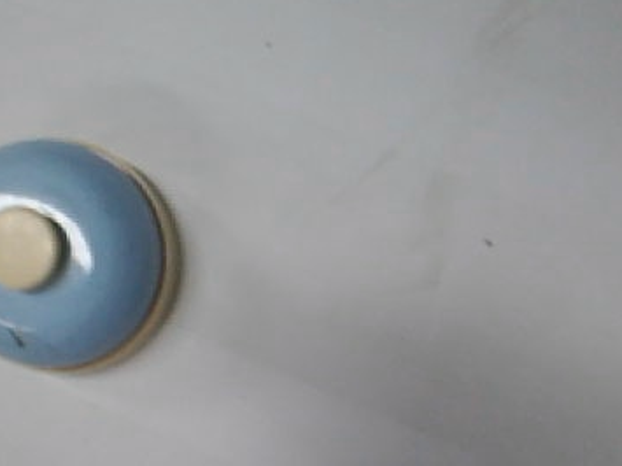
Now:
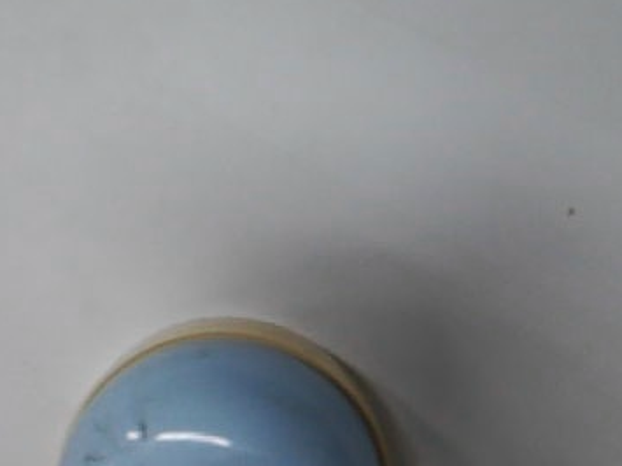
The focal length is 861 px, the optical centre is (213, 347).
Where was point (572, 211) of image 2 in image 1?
[273, 49]
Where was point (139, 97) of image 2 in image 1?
out of view
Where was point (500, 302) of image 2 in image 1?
[233, 114]
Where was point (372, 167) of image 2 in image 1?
[139, 34]
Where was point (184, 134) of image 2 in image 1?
[13, 27]
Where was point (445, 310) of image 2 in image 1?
[199, 125]
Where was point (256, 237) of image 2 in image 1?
[68, 90]
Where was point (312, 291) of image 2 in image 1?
[109, 122]
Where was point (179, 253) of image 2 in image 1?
[18, 107]
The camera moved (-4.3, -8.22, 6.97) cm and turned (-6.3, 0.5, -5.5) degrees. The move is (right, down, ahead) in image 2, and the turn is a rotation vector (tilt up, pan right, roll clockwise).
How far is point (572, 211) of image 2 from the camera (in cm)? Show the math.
In image 1: (273, 49)
Lens distortion: small
With the camera's turn undone = (273, 49) rotated by (6.3, -0.5, 5.5) degrees = (302, -54)
Parallax in x = 302 − 572 = -270 px
Pixels from centre = 302 − 213 = 89 px
Depth = (focal length × move right − pixels from centre × move ahead) / parallax = (861 × (-4.3) − 89 × 6.97) / (-270) = (-3702.3 − 620.33) / (-270) = -4322.63 / (-270) = 16.0 cm
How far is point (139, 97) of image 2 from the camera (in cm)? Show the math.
In image 1: out of view, so can't triangulate
Depth ≈ 16.5 cm
